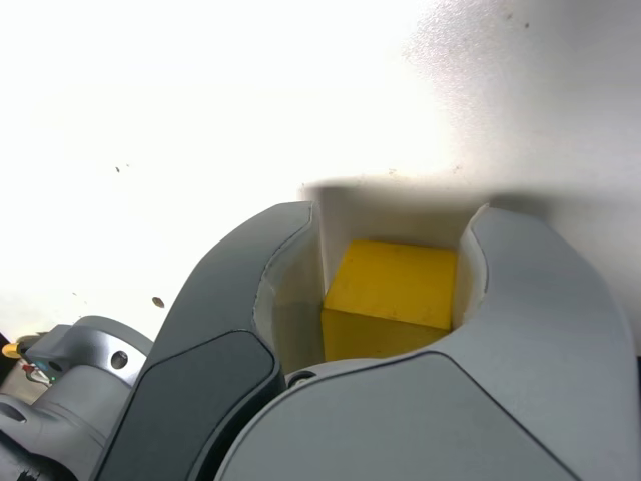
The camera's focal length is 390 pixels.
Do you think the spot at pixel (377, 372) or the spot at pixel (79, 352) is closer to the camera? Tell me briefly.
the spot at pixel (377, 372)
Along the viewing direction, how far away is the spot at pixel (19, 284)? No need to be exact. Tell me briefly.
29 centimeters, roughly.
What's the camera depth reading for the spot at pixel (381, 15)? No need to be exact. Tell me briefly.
That's 11 centimeters.
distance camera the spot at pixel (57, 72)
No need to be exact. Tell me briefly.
Around 16 centimeters.
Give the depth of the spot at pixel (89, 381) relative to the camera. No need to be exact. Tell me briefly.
Around 25 centimeters.
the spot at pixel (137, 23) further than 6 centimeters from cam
yes
